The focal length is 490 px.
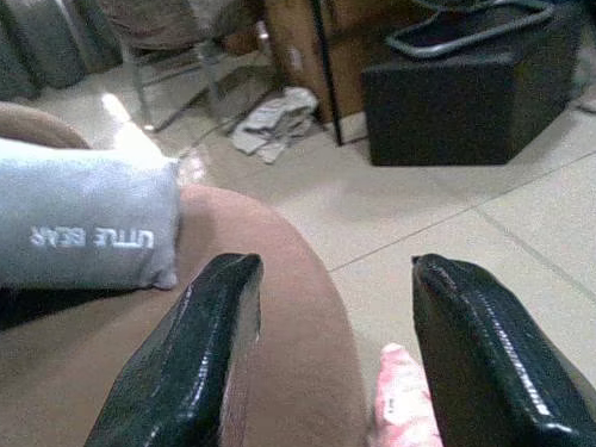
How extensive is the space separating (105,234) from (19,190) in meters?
0.115

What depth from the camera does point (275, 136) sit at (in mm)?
1589

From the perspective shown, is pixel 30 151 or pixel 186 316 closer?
pixel 186 316

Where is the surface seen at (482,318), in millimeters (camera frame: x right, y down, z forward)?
(27, 14, 71)

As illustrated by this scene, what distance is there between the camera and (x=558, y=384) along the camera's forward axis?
0.060m

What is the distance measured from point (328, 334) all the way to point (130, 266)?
0.812 ft

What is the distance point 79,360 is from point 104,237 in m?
0.144

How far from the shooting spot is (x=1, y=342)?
23.28 inches

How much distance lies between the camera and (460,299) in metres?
0.076

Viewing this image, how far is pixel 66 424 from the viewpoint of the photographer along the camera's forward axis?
1.540 feet

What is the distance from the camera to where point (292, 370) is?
48.2cm

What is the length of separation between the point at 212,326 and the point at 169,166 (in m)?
0.649

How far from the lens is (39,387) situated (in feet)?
1.681

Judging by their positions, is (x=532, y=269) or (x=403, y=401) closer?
(x=403, y=401)

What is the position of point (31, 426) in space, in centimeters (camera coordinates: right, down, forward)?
(-26.4, 20.1, 48.0)

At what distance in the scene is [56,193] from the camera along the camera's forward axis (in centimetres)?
59.1

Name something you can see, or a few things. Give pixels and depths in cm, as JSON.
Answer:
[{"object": "pink pillow", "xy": [396, 441], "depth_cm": 41.1}]

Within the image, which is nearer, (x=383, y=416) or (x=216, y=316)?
(x=216, y=316)
